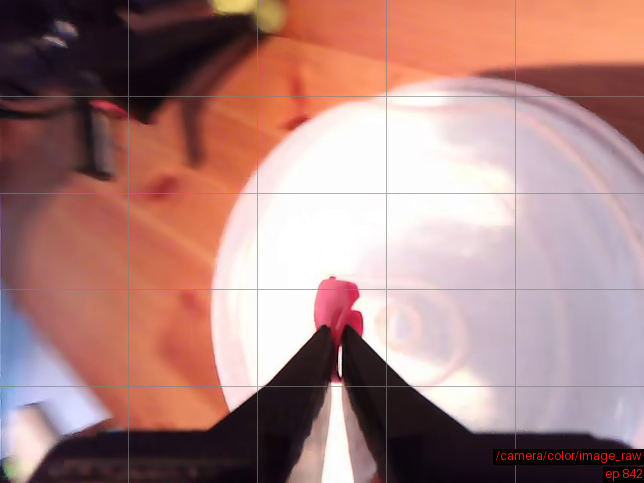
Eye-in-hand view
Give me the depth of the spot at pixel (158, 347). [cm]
Around 34.4cm
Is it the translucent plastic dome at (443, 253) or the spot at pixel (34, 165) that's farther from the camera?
The spot at pixel (34, 165)
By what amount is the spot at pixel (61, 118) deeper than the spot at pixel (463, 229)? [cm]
Around 22.3cm
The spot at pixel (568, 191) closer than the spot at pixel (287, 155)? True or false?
True
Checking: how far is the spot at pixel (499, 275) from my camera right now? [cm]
Around 19.2cm
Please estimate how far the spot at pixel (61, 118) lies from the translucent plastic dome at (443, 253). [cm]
Around 38.5cm
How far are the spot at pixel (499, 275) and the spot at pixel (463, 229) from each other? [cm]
Around 2.4cm
